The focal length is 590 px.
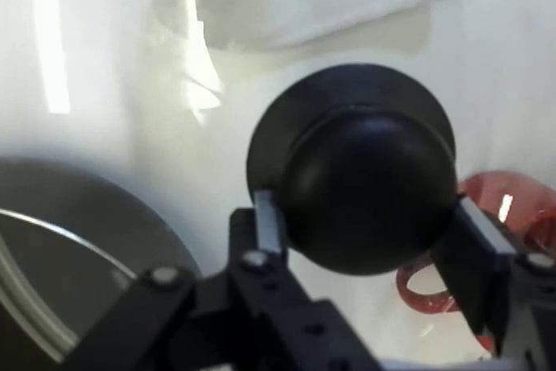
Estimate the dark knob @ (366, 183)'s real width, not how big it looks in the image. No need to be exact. around 0.05 metres
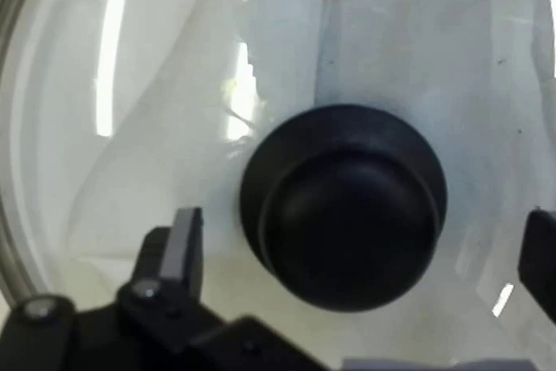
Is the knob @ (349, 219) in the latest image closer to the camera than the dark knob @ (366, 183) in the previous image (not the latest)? no
